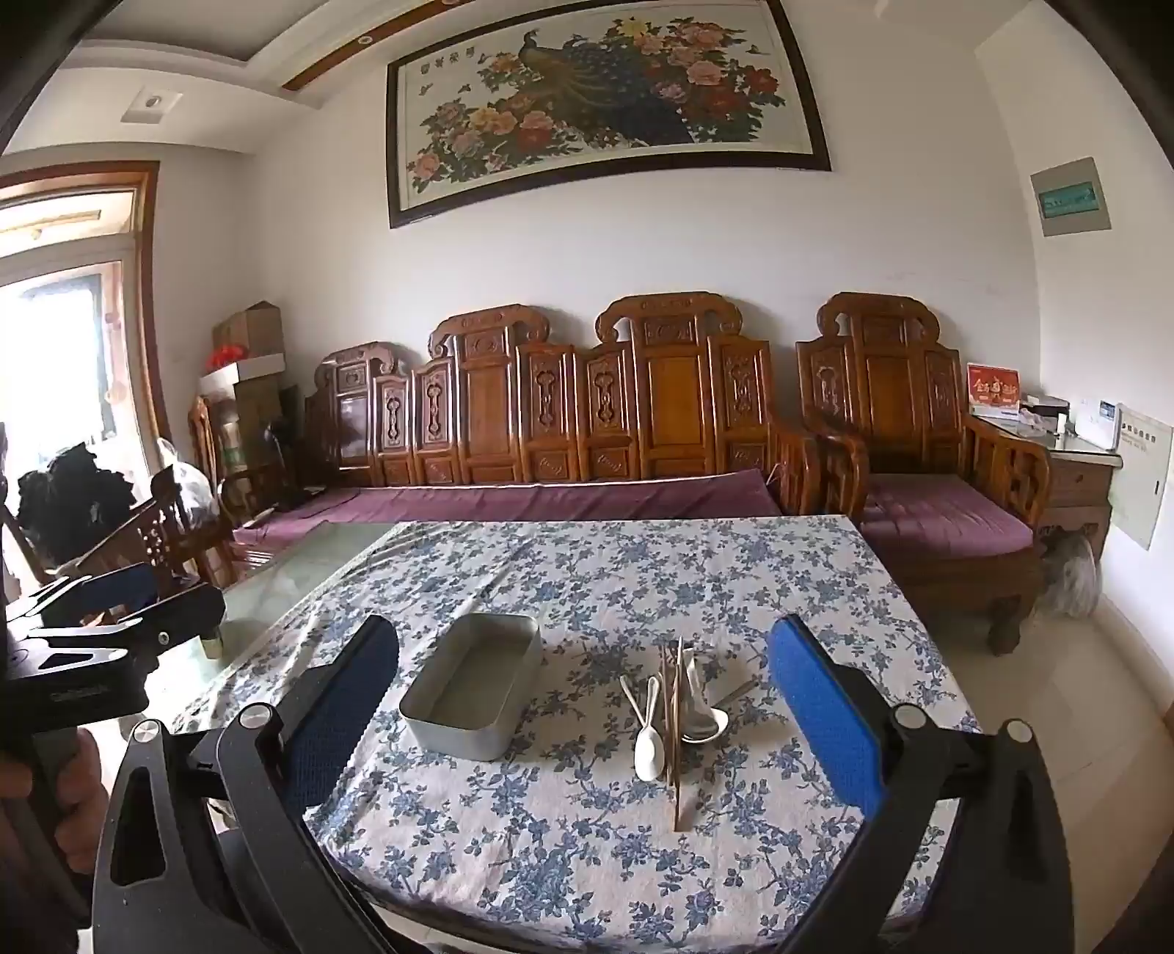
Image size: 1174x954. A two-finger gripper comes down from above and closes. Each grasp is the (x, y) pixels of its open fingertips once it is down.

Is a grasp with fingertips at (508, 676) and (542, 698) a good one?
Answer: Yes

